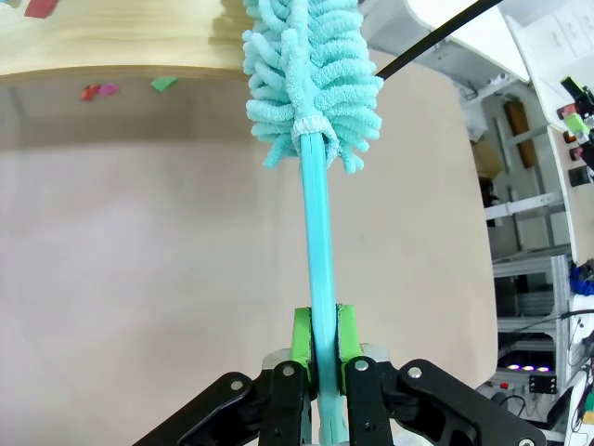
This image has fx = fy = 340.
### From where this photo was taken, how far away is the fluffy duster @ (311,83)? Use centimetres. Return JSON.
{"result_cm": 12.7}

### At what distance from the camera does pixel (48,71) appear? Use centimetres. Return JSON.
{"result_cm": 15.0}

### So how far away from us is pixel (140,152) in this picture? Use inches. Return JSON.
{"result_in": 12.6}

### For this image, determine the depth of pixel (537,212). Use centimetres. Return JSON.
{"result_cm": 245.5}

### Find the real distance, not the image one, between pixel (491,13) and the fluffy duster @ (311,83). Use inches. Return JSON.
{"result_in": 47.3}

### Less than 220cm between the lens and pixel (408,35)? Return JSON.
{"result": true}

